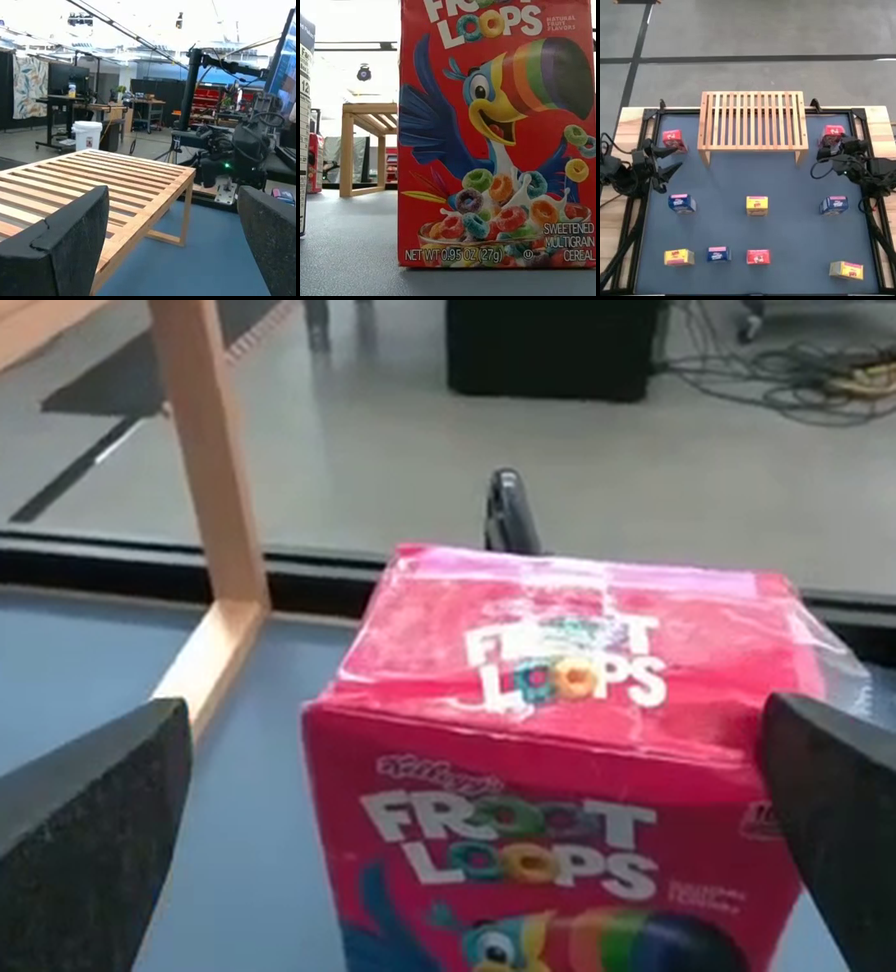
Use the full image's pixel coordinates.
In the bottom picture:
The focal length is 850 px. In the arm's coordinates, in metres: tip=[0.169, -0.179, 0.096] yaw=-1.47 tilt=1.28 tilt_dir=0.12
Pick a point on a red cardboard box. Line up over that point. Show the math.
Red cardboard box: pixel (564, 798)
Going straight down, the gripper lands at: (495, 770)
Gap right in the picture ~ 0.009 m
Gap up in the picture ~ -0.002 m
Picture right, in the arm's axes = (cos(yaw), sin(yaw)) = (cos(-1.47), sin(-1.47)) = (0.101, -0.995)
Picture up, in the arm's axes = (-sin(yaw), cos(yaw)) = (0.995, 0.101)
Move = gap right * picture right + gap up * picture up = 0.009 * (0.101, -0.995) + (-0.002) * (0.995, 0.101) = (-0.001, -0.009) m
Target = tip + move = (0.169, -0.179) + (-0.001, -0.009) = (0.168, -0.188) m
Length of the move = sqrt((-0.001)**2 + (-0.009)**2) = 0.009 m
Lined up already (within 0.02 m)? 0.009 < 0.02, so yes
